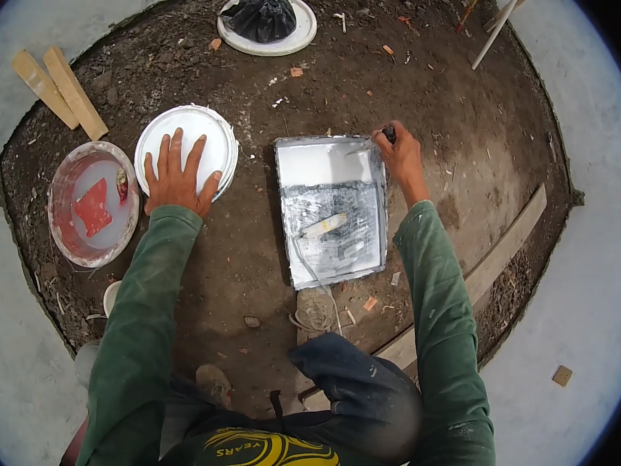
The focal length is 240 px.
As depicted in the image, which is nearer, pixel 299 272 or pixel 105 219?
pixel 105 219

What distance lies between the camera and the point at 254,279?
0.583 metres

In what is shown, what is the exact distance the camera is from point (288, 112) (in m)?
0.571

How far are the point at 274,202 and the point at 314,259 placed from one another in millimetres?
171

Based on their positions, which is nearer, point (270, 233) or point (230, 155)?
point (230, 155)

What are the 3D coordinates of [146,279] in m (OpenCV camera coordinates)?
(-0.210, 0.060, 0.252)

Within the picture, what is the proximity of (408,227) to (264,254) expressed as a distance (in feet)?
1.159

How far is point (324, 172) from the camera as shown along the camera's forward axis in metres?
0.587

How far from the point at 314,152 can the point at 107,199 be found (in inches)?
20.21

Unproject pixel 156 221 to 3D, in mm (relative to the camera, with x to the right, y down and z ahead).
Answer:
(-226, -17, 300)

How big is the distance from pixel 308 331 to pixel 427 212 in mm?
393

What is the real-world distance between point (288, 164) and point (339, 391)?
50.0 centimetres

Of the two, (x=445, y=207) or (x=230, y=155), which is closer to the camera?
(x=230, y=155)

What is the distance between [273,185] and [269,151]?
0.088m

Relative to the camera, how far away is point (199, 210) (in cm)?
33.1

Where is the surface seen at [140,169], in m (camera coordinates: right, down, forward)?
(-0.284, -0.110, 0.318)

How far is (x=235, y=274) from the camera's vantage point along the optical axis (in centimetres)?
57.1

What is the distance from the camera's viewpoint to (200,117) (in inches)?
13.51

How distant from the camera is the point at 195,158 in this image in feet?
1.078

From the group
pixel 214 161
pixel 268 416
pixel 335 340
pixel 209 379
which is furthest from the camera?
pixel 268 416

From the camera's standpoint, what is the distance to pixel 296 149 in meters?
0.566

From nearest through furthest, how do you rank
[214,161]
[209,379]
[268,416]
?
[214,161] → [209,379] → [268,416]

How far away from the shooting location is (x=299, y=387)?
0.664 metres
